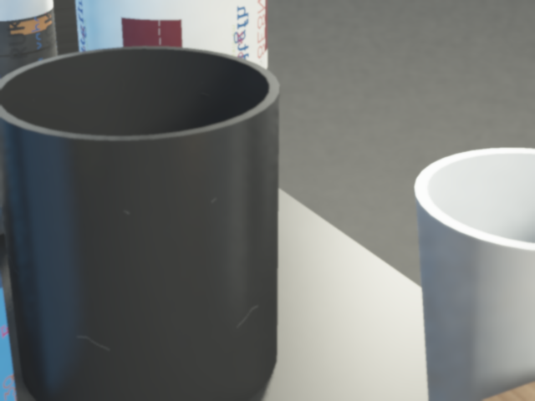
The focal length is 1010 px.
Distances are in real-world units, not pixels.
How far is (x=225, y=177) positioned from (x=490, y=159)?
0.257ft

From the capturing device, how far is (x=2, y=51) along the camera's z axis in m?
0.476

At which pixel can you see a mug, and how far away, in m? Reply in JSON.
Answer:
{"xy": [142, 224], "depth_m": 0.280}

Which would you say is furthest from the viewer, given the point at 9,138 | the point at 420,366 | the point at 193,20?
the point at 193,20

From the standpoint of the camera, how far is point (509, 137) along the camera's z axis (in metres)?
2.198

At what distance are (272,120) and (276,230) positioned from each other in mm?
40

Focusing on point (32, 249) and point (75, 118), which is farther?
point (75, 118)

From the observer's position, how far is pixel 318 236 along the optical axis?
1.406 ft

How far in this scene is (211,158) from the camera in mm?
279

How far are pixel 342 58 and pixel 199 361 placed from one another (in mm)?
2459

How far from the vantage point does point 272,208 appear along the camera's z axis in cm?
31.1

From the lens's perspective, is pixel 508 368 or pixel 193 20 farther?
pixel 193 20

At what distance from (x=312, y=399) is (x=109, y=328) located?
0.073 m

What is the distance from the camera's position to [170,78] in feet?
1.145

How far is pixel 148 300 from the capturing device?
0.952 ft

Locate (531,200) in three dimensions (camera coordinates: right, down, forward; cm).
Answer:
(7.8, 0.0, 30.1)

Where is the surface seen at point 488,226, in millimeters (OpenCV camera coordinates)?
(66, 8, 303)

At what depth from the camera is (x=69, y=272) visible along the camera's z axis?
0.290 meters
